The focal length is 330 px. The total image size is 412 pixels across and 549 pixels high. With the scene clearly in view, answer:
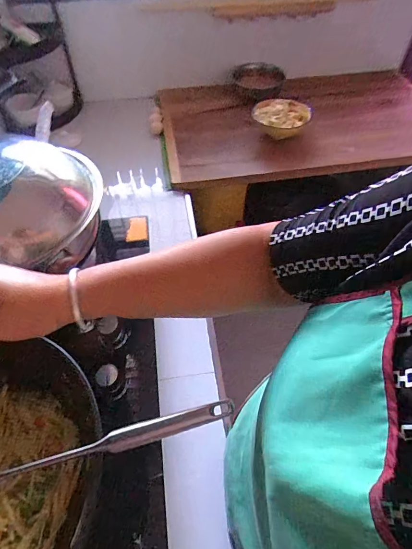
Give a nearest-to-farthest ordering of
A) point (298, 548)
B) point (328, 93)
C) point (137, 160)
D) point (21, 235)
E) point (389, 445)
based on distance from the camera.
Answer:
point (389, 445) → point (298, 548) → point (21, 235) → point (328, 93) → point (137, 160)

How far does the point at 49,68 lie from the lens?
1.20m

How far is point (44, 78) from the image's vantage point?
1.20 metres

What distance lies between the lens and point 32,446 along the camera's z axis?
1.446 ft

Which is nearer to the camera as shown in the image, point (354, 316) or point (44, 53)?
point (354, 316)

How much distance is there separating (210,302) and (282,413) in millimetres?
141

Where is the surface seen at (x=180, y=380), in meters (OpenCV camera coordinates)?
(-0.053, 0.220, 0.691)

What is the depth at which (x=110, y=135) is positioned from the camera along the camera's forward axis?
1.70 m

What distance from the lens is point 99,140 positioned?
1.72 m

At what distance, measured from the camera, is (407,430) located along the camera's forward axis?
17.8 centimetres

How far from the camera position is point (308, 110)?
115.5 cm

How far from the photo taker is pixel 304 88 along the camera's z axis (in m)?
1.28

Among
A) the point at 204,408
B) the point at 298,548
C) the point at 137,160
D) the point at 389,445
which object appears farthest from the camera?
the point at 137,160

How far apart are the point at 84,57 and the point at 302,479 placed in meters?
1.58

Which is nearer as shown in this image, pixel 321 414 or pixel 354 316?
pixel 321 414

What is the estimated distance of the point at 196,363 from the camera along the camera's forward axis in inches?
27.61

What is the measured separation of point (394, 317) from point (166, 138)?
3.830 feet

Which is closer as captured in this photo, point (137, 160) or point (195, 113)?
point (195, 113)

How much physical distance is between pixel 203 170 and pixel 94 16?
0.69m

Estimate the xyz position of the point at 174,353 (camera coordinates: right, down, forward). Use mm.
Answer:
(-66, 165, 699)

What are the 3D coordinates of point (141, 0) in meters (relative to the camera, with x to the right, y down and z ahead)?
(-0.204, -0.867, 1.060)

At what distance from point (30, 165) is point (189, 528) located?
69.9cm

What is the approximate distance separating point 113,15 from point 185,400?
49.55 inches
